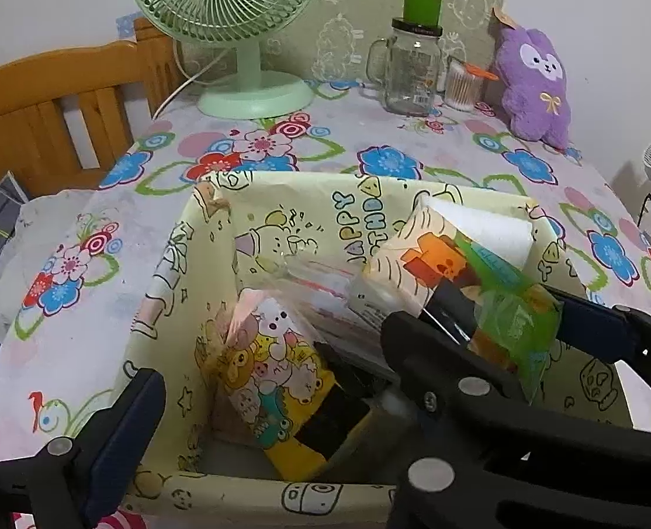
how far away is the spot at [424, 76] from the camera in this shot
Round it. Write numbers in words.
Forty-five centimetres.
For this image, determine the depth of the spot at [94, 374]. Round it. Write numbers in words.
Twenty centimetres.
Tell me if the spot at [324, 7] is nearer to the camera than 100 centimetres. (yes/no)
Yes.
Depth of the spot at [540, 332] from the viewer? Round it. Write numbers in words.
Eleven centimetres.
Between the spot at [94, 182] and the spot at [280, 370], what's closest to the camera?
The spot at [280, 370].
